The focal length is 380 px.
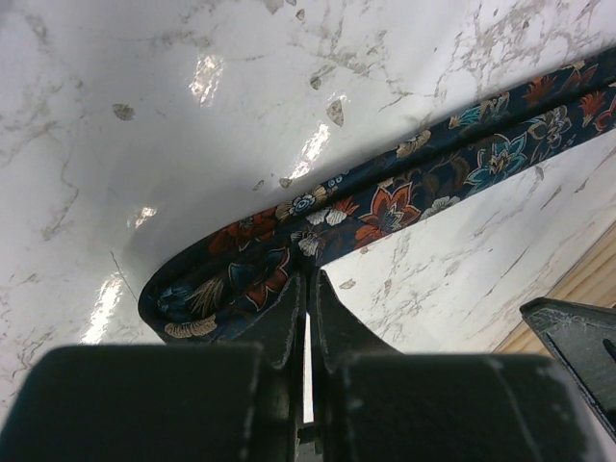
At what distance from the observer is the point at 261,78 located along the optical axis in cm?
12.4

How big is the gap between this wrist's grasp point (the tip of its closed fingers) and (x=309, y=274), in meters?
0.008

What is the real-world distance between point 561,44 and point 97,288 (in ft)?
0.776

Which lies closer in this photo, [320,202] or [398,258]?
[320,202]

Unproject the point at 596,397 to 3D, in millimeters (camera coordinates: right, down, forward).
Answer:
(139, 81, 184)

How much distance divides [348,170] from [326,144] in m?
0.016

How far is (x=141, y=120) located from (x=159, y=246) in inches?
1.94

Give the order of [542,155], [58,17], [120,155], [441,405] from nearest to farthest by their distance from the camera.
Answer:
1. [441,405]
2. [58,17]
3. [120,155]
4. [542,155]

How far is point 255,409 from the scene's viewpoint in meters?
0.036

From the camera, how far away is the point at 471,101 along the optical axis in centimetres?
17.7

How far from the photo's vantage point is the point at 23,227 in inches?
4.56

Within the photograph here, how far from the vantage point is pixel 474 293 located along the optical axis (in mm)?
310

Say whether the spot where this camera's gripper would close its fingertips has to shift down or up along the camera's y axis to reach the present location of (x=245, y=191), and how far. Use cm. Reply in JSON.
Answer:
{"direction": "up", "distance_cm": 3.5}

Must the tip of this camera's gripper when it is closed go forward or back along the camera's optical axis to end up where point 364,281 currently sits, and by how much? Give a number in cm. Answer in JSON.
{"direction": "forward", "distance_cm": 7.4}

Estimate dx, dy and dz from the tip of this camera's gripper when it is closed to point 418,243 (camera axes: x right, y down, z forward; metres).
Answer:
(0.064, -0.012, 0.077)

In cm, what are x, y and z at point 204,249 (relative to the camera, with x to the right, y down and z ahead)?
(-4.3, 0.7, 15.0)

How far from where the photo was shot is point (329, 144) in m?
0.153

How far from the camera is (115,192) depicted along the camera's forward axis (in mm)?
123

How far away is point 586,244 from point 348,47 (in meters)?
0.364

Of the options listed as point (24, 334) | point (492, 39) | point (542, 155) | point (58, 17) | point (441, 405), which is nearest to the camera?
point (441, 405)

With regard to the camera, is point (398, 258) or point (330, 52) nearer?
point (330, 52)

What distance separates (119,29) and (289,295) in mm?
87

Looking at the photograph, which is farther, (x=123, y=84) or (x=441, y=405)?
(x=123, y=84)

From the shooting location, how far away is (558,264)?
1.207ft

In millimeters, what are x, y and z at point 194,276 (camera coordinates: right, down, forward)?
(-46, 17, 146)

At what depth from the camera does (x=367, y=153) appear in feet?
0.543

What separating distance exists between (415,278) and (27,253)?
0.677 feet
